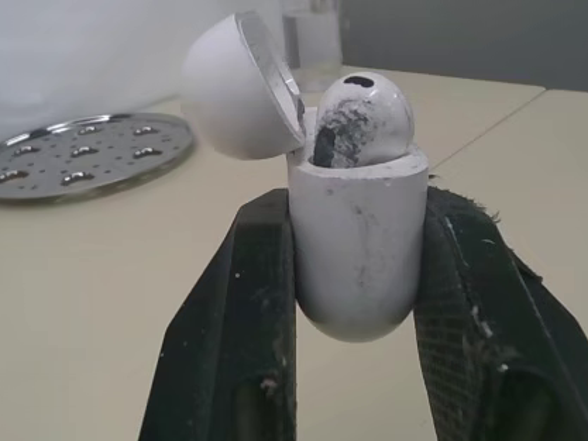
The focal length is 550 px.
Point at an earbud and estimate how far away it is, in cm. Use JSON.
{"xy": [365, 119], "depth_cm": 7.6}
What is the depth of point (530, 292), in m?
0.07
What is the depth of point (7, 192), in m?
0.46
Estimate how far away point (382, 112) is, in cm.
7.7
